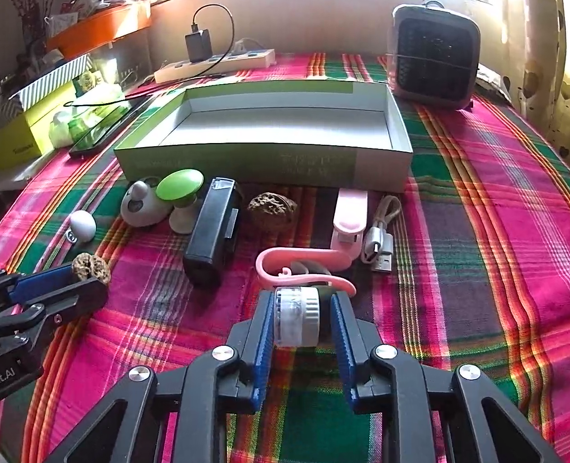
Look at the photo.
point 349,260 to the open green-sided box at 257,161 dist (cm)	9.7
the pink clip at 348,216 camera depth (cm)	14.7
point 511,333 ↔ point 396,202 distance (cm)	11.3
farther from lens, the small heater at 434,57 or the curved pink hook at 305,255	small heater
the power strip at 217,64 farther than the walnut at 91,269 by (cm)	31.7
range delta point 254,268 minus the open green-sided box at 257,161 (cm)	-3.6
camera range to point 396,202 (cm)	17.5
